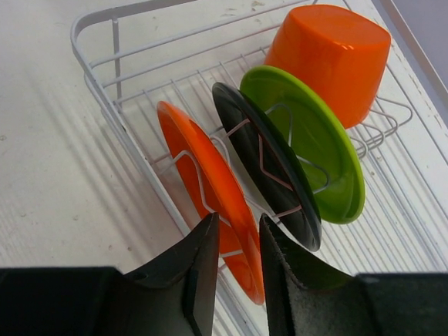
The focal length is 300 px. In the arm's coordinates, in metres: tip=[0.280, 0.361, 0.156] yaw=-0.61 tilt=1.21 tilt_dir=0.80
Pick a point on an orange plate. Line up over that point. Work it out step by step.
Orange plate: pixel (224, 195)
Spot straight below the gripper: (236, 213)
Offset right in the picture ≈ -0.009 m
Offset up in the picture ≈ 0.007 m
Picture right, in the arm's axes = (cos(yaw), sin(yaw)) = (cos(-0.61), sin(-0.61)) = (0.820, -0.573)
Picture up, in the arm's axes = (-sin(yaw), cos(yaw)) = (0.573, 0.820)
Move = offset right * picture right + offset up * picture up = -0.009 * (0.820, -0.573) + 0.007 * (0.573, 0.820) = (-0.003, 0.011) m
New position = tip + move = (0.280, 0.361) + (-0.003, 0.011) = (0.277, 0.372) m
Distance to move = sqrt((-0.003)^2 + 0.011^2) = 0.011 m
Lined up before the move (within 0.02 m)? 0.011 < 0.02, so yes
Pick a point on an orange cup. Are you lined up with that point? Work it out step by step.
Orange cup: pixel (327, 45)
Spot straight below the gripper: (236, 213)
Offset right in the picture ≈ 0.083 m
Offset up in the picture ≈ 0.141 m
Picture right, in the arm's axes = (cos(yaw), sin(yaw)) = (cos(-0.61), sin(-0.61)) = (0.820, -0.573)
Picture up, in the arm's axes = (-sin(yaw), cos(yaw)) = (0.573, 0.820)
Move = offset right * picture right + offset up * picture up = 0.083 * (0.820, -0.573) + 0.141 * (0.573, 0.820) = (0.149, 0.068) m
New position = tip + move = (0.280, 0.361) + (0.149, 0.068) = (0.429, 0.429) m
Distance to move = sqrt(0.149^2 + 0.068^2) = 0.164 m
Lined up (within 0.02 m)? 0.164 >= 0.02, so no
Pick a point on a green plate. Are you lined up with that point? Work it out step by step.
Green plate: pixel (320, 139)
Spot straight below the gripper: (236, 213)
Offset right in the picture ≈ 0.074 m
Offset up in the picture ≈ 0.062 m
Picture right, in the arm's axes = (cos(yaw), sin(yaw)) = (cos(-0.61), sin(-0.61)) = (0.820, -0.573)
Picture up, in the arm's axes = (-sin(yaw), cos(yaw)) = (0.573, 0.820)
Move = offset right * picture right + offset up * picture up = 0.074 * (0.820, -0.573) + 0.062 * (0.573, 0.820) = (0.096, 0.008) m
New position = tip + move = (0.280, 0.361) + (0.096, 0.008) = (0.376, 0.369) m
Distance to move = sqrt(0.096^2 + 0.008^2) = 0.096 m
Lined up (within 0.02 m)? 0.096 >= 0.02, so no
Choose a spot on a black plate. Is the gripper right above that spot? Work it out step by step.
Black plate: pixel (309, 233)
Spot straight below the gripper: (236, 213)
Offset right in the picture ≈ 0.068 m
Offset up in the picture ≈ -0.003 m
Picture right, in the arm's axes = (cos(yaw), sin(yaw)) = (cos(-0.61), sin(-0.61)) = (0.820, -0.573)
Picture up, in the arm's axes = (-sin(yaw), cos(yaw)) = (0.573, 0.820)
Move = offset right * picture right + offset up * picture up = 0.068 * (0.820, -0.573) + (-0.003) * (0.573, 0.820) = (0.054, -0.041) m
New position = tip + move = (0.280, 0.361) + (0.054, -0.041) = (0.334, 0.320) m
Distance to move = sqrt(0.054^2 + (-0.041)^2) = 0.068 m
Lined up (within 0.02 m)? 0.068 >= 0.02, so no
